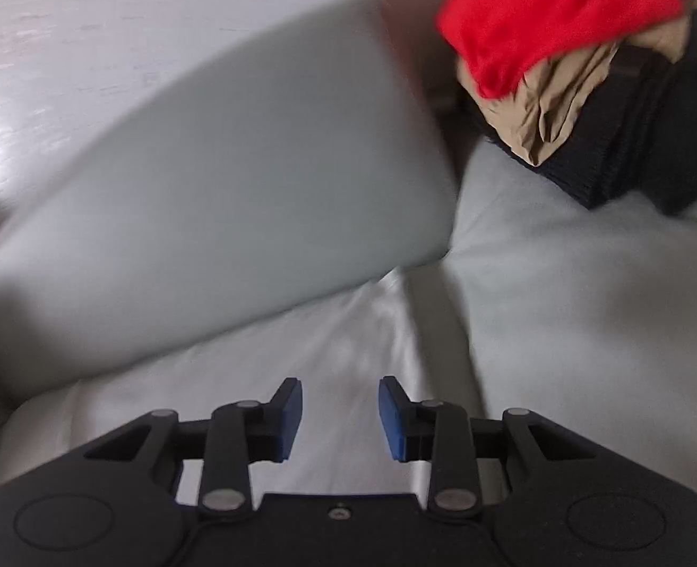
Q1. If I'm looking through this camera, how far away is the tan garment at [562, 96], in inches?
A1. Depth: 7.5 inches.

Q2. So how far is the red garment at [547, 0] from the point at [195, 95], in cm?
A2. 29.4 centimetres or so.

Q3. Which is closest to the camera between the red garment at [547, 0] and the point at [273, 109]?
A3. The red garment at [547, 0] is closer to the camera.

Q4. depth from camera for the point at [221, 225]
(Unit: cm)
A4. That's 35.8 centimetres.

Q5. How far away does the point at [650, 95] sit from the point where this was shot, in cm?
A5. I'd estimate 15.0 centimetres.

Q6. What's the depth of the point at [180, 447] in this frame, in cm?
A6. Approximately 8.3 centimetres.

